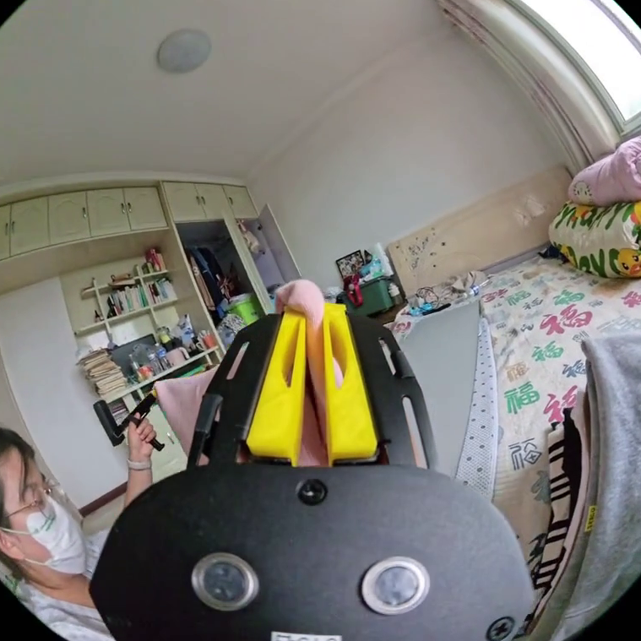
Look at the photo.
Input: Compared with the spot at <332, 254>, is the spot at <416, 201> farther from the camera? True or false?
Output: False.
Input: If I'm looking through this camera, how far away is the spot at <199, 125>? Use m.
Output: 1.89 m.
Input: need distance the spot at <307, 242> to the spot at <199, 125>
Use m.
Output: 2.00 m.
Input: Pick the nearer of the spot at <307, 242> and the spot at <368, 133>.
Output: The spot at <368, 133>.
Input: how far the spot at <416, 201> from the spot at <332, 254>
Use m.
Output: 1.20 m.
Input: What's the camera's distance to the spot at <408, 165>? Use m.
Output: 2.12 m.
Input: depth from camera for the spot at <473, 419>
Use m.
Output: 0.59 m.
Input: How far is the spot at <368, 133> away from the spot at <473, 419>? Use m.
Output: 2.92 m.
